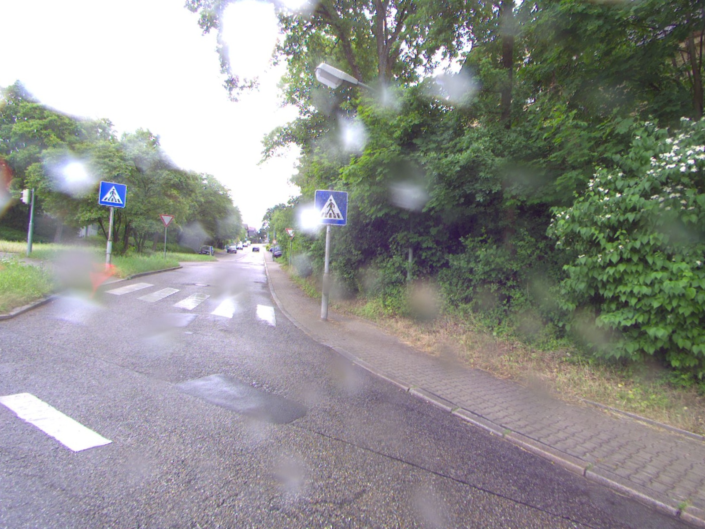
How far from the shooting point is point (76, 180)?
17.7 meters

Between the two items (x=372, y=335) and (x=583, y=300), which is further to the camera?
(x=372, y=335)

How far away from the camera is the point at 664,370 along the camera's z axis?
586 centimetres

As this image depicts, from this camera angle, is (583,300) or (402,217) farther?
(402,217)

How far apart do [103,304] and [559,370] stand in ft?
31.3

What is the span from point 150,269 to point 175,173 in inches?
172

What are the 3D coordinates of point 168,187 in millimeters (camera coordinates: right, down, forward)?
(-9190, -3711, 22426)

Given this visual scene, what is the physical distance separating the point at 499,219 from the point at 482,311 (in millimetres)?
2313

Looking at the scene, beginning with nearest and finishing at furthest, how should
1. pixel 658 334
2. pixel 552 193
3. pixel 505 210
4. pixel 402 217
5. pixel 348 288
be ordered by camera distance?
pixel 658 334 < pixel 552 193 < pixel 505 210 < pixel 402 217 < pixel 348 288

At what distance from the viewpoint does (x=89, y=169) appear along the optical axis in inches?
712

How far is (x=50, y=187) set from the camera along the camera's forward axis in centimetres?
1806

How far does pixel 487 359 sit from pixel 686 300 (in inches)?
119

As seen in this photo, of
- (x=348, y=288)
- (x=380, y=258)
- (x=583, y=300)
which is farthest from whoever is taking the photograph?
(x=348, y=288)

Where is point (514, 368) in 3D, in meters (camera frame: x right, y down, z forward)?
(2.60, 1.60, 6.76)

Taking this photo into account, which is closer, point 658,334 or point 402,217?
point 658,334

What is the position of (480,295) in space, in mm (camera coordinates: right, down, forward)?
(2803, 652, 9378)

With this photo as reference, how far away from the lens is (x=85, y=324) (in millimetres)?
7666

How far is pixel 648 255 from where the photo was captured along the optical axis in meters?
5.46

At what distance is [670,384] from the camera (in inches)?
221

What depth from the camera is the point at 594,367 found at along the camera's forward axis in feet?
21.6

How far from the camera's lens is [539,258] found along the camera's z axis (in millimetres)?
8129

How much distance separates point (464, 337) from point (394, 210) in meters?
3.36

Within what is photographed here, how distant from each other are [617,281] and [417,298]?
5.26 m
